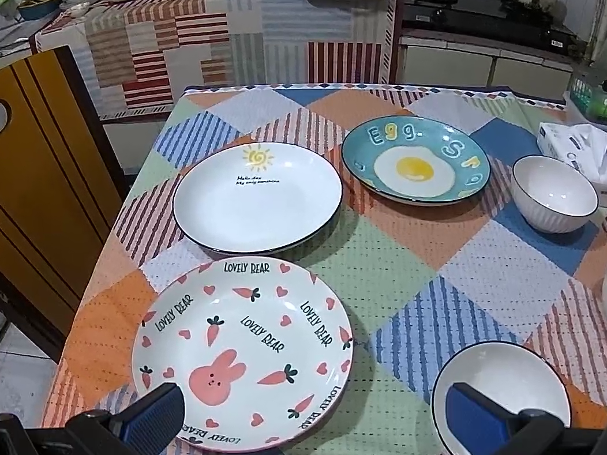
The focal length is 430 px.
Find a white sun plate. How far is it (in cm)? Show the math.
Location: (257, 202)
Opposite edges: (173, 199), (341, 197)
Apparent span = √((341 − 173)² + (199 − 197)²) = 168 px
Real span ≈ 20.1 cm
Distance = focal length × real span ÷ apparent span = 430 × 20.1 ÷ 168 = 51.4 cm
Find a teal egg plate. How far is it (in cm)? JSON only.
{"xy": [415, 165], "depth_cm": 56.0}
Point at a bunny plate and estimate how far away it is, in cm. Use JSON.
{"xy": [242, 355], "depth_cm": 38.9}
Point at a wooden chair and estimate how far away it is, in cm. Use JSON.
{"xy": [6, 179], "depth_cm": 51.7}
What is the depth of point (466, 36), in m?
1.267
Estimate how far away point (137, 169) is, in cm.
172.1
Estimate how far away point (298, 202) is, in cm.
51.8
